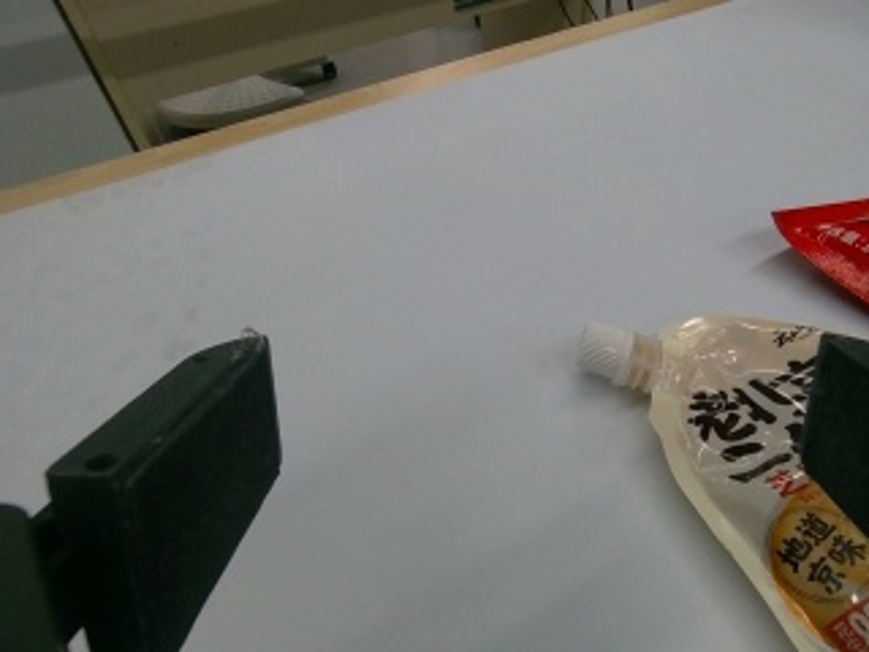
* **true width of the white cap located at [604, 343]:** 0.018 meters
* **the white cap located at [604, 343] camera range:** 0.201 meters
